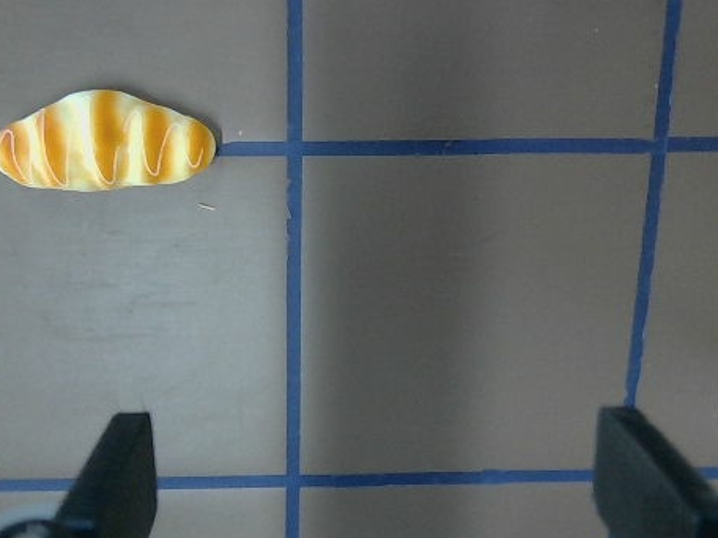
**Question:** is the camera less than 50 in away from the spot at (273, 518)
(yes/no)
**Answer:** yes

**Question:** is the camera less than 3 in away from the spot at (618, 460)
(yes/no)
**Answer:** no

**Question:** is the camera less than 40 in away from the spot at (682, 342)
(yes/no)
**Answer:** yes

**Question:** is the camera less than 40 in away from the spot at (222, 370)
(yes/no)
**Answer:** yes

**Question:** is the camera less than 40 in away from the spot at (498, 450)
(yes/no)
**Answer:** yes

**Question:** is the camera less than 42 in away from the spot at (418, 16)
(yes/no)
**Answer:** yes

